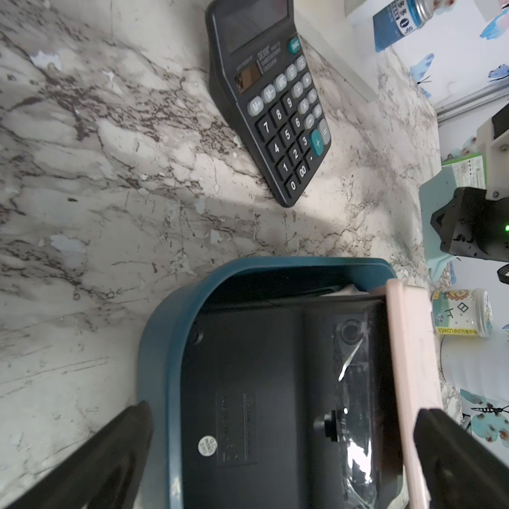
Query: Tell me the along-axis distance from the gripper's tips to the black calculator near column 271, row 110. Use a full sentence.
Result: In the gripper's forward direction, the gap from the tips to the black calculator near column 271, row 110 measures 19.2 cm.
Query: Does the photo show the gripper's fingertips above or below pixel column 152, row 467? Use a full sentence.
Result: In the photo, the gripper's fingertips are above pixel column 152, row 467.
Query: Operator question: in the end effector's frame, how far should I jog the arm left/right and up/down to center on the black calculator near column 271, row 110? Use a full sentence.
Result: The in-plane displacement from the gripper axis to the black calculator near column 271, row 110 amounts to 0.8 cm to the left and 8.4 cm up.
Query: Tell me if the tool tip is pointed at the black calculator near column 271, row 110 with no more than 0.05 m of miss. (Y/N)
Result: N
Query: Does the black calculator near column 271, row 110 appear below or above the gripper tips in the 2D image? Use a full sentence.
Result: The black calculator near column 271, row 110 appears above the gripper tips in the 2D image.
